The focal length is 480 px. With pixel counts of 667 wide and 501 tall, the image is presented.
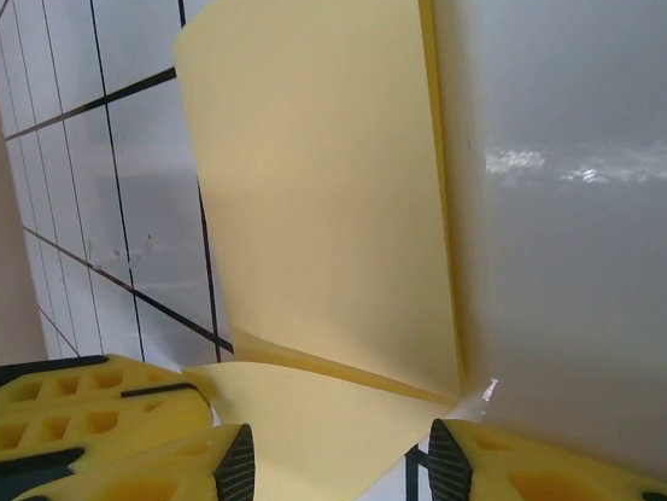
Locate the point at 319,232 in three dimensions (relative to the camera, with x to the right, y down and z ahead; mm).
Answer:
(-4, -4, 120)

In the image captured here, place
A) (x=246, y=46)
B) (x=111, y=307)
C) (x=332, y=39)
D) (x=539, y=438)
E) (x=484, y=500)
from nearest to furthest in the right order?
(x=484, y=500), (x=539, y=438), (x=332, y=39), (x=246, y=46), (x=111, y=307)

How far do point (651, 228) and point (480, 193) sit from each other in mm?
28

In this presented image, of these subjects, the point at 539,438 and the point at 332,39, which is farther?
the point at 332,39

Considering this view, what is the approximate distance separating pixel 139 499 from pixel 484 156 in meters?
0.078

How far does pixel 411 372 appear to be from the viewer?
0.338ft

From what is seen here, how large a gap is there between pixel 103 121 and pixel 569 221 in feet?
0.805

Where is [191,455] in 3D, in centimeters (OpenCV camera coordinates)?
(-2.3, 3.2, 7.4)

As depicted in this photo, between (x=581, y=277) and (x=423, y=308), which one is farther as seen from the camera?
(x=423, y=308)

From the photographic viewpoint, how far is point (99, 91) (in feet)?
0.806

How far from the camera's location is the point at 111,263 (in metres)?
0.286

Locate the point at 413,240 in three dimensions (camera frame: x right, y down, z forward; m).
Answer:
(0.016, -0.002, 0.097)

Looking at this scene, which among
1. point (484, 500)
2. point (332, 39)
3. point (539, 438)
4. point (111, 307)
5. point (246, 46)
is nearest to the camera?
point (484, 500)

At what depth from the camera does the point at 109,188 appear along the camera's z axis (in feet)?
0.862

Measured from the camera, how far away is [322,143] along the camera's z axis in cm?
11.4

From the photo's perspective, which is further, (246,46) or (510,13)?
(246,46)

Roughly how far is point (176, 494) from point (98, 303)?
306mm

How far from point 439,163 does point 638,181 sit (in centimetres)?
3.3

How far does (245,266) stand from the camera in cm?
15.4

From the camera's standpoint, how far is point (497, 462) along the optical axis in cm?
7.0

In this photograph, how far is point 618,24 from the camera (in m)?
0.065

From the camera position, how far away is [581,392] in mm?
77

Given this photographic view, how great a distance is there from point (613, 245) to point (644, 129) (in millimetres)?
16
